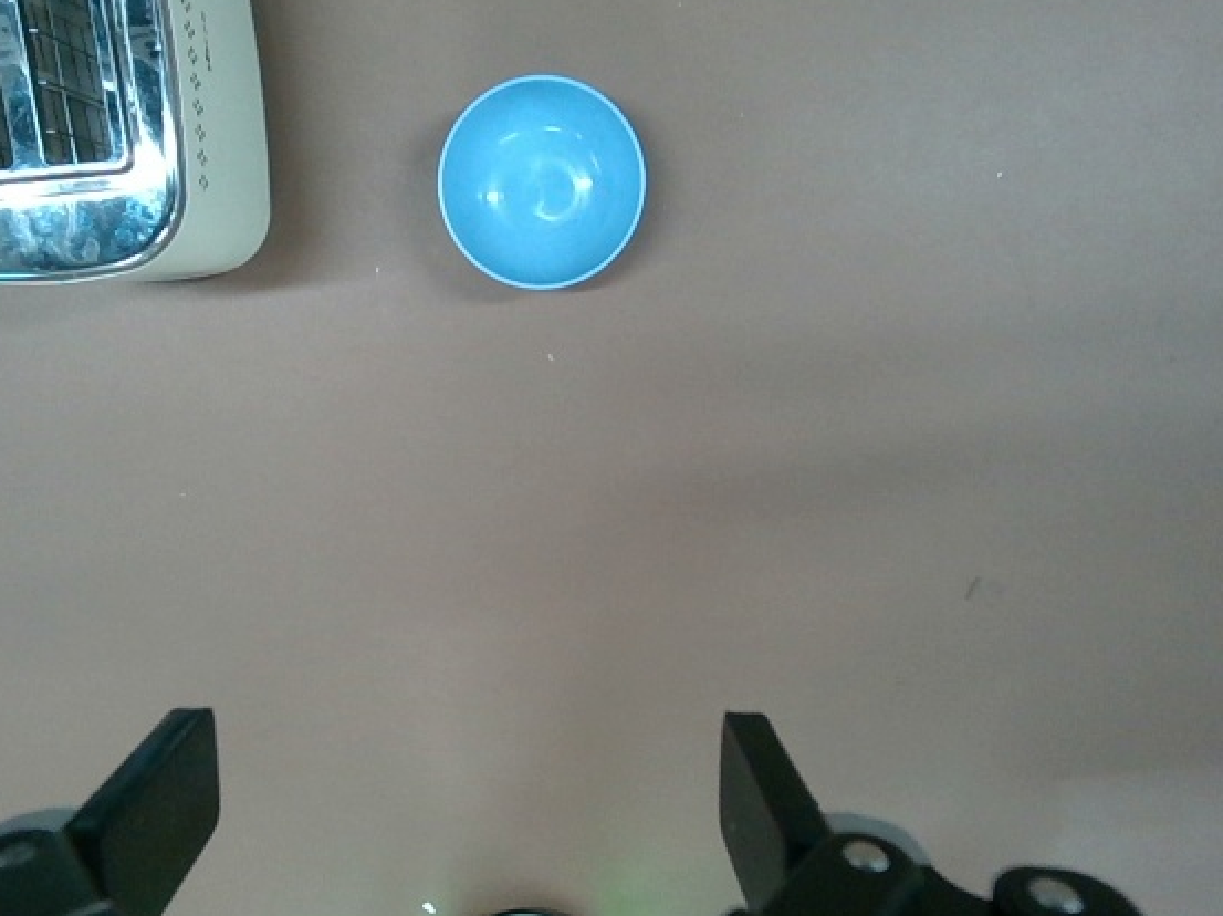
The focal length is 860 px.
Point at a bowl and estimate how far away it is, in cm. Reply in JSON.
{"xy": [542, 178], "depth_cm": 58.7}
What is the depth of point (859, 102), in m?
0.59
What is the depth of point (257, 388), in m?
0.64
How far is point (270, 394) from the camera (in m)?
0.64
